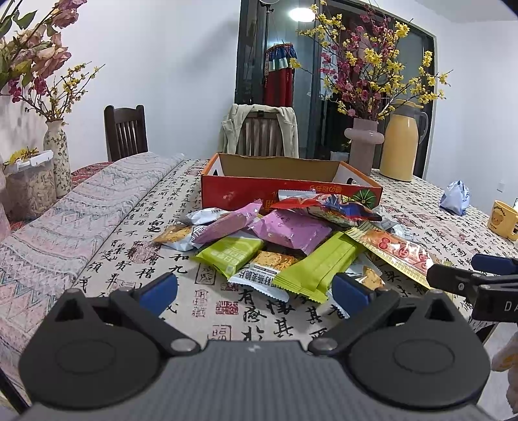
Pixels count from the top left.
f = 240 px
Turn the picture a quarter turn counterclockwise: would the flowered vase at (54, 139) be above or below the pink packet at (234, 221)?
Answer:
Below.
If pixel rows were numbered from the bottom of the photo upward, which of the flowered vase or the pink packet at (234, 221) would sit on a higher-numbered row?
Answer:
The flowered vase.
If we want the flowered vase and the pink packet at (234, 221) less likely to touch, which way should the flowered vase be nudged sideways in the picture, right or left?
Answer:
Left.
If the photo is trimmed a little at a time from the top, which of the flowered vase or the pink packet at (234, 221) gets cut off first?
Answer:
The flowered vase.
